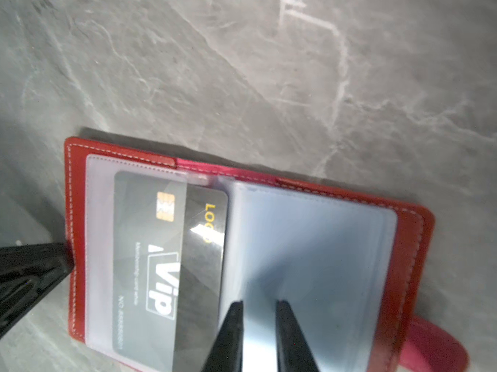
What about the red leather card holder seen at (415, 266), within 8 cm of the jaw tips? yes
